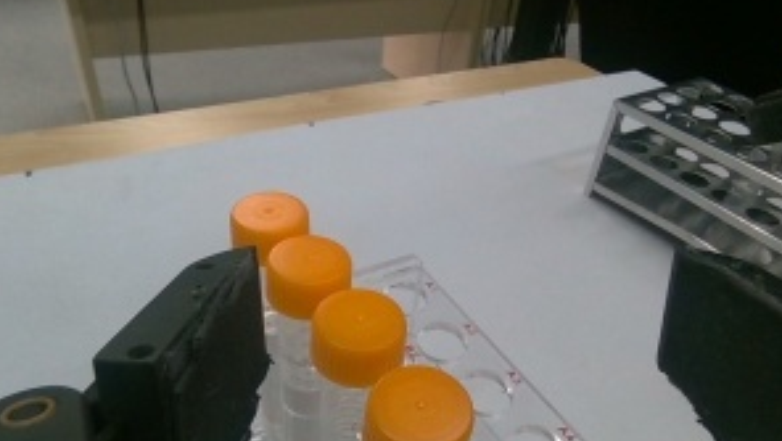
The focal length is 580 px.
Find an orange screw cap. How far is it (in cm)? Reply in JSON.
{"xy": [360, 323], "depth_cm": 12.4}
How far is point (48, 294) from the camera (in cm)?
28.6
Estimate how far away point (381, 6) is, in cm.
162.4
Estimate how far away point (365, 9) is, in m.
1.614
